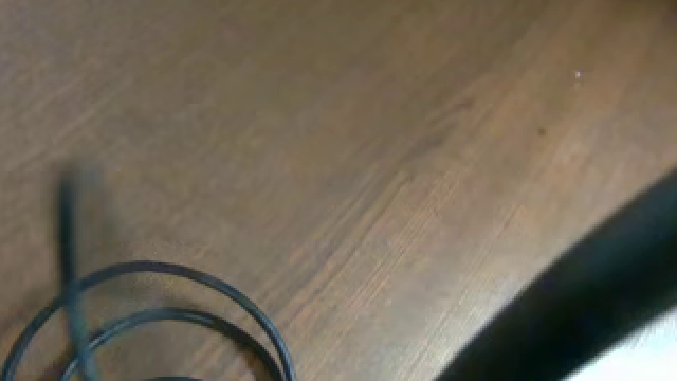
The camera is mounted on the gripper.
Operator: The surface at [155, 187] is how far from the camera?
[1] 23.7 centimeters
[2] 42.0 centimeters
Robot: [2] 42.0 centimeters
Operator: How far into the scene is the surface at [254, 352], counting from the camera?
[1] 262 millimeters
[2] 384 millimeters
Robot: [2] 384 millimeters
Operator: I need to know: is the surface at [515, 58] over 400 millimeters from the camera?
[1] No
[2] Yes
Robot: [2] Yes
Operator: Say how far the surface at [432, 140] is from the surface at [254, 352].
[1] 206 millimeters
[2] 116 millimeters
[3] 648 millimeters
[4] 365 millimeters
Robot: [1] 206 millimeters
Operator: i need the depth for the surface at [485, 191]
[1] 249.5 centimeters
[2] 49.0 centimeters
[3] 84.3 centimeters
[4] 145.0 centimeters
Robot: [2] 49.0 centimeters
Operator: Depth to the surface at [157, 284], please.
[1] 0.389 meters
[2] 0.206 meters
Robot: [1] 0.389 meters
